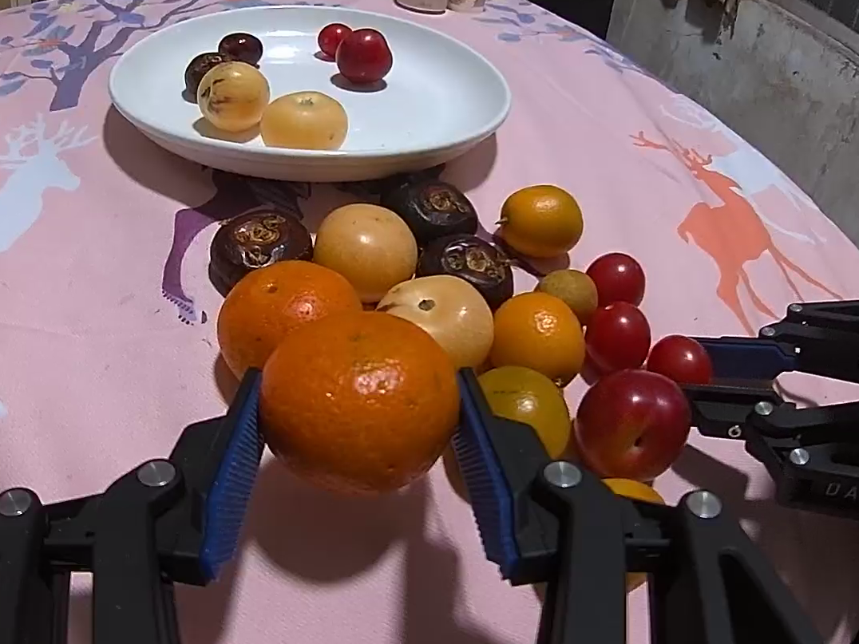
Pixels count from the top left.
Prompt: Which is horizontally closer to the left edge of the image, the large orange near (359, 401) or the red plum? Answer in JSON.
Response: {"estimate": "the large orange"}

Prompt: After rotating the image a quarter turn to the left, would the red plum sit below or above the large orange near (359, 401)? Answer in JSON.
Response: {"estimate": "above"}

